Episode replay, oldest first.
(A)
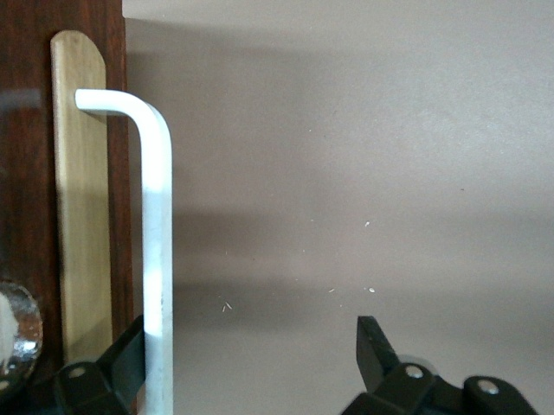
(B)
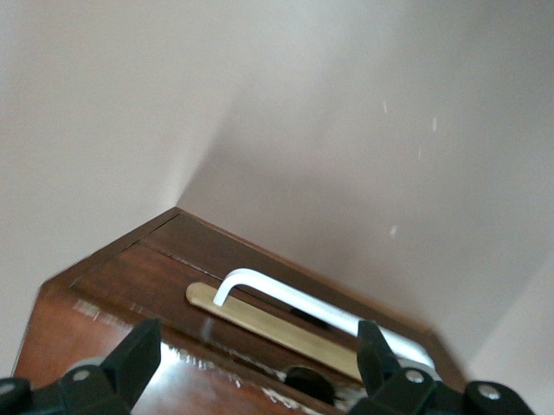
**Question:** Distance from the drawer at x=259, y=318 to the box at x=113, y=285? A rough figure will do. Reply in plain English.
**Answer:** The segment joining the box at x=113, y=285 and the drawer at x=259, y=318 has a length of 103 mm.

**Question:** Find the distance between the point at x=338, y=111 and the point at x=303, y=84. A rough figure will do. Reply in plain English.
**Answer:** The point at x=338, y=111 and the point at x=303, y=84 are 48 mm apart.

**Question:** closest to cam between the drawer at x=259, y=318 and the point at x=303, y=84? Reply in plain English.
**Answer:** Of the two, the drawer at x=259, y=318 and the point at x=303, y=84, the one nearest the camera is the drawer at x=259, y=318.

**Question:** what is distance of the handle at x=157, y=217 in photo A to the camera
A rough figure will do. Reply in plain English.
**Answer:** The distance from the camera to the handle at x=157, y=217 in photo A is 126 mm.

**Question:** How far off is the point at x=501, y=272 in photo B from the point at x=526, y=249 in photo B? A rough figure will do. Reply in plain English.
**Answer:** The actual distance between the point at x=526, y=249 in photo B and the point at x=501, y=272 in photo B is close to 36 mm.

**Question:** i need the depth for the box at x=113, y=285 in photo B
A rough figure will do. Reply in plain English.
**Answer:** The box at x=113, y=285 in photo B is at a depth of 210 mm.

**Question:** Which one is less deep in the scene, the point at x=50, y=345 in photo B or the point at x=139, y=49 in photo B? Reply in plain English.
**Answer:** Of the point at x=50, y=345 in photo B and the point at x=139, y=49 in photo B, the lower depth value goes to the point at x=50, y=345 in photo B.

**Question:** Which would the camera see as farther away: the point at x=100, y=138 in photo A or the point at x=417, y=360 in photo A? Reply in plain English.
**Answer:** Comparing the point at x=100, y=138 in photo A with the point at x=417, y=360 in photo A, the object at greater depth is the point at x=417, y=360 in photo A.

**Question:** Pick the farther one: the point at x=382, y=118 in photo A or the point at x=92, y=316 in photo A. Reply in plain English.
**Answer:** Depth comparison of the point at x=382, y=118 in photo A and the point at x=92, y=316 in photo A: the farther is the point at x=382, y=118 in photo A.

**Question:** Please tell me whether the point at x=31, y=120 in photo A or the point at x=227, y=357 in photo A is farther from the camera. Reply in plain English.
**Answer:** Between the point at x=227, y=357 in photo A and the point at x=31, y=120 in photo A, the one that lies farther from the camera is the point at x=227, y=357 in photo A.

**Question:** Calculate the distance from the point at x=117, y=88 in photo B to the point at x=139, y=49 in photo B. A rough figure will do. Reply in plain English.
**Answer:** The 3D distance between the point at x=117, y=88 in photo B and the point at x=139, y=49 in photo B comes to 47 mm.

